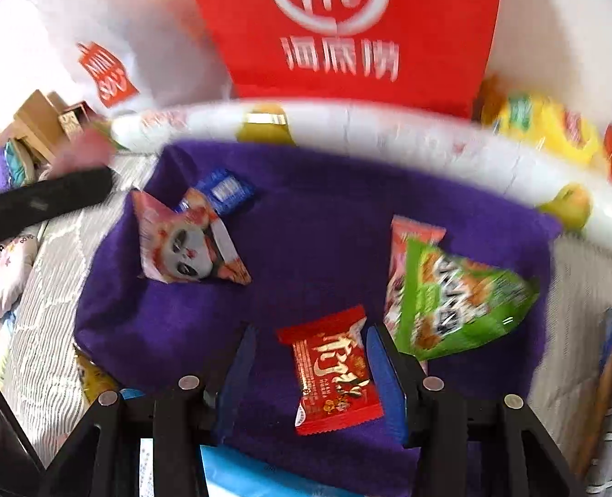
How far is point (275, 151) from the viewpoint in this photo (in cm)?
21.5

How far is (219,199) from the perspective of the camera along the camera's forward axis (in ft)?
0.74

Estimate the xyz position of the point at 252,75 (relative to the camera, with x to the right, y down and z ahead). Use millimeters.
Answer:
(-50, -162, 225)

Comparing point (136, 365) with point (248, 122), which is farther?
point (248, 122)

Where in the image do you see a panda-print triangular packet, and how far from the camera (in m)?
[188, 243], 0.170 m

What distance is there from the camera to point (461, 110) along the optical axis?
0.18m

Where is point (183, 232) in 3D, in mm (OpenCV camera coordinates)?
(-79, -10, 170)

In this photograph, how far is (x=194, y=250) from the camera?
0.17m

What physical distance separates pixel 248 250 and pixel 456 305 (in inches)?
5.99

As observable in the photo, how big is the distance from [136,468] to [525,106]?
33.8cm

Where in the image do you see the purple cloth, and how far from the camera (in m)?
(319,220), 0.215 m

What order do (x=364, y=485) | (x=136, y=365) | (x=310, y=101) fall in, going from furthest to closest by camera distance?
1. (x=310, y=101)
2. (x=136, y=365)
3. (x=364, y=485)

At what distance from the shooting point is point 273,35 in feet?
0.58

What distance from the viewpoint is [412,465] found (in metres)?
0.12

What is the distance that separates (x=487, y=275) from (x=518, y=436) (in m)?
0.09

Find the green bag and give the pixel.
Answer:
[461,298]

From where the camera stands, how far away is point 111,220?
0.27 m

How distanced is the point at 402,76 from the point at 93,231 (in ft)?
1.19

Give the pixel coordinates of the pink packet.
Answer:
(411, 232)

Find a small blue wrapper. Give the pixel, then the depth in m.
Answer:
[225, 191], 0.229 m

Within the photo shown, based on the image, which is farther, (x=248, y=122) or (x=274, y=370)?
(x=248, y=122)

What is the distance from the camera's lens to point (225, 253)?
0.18 metres
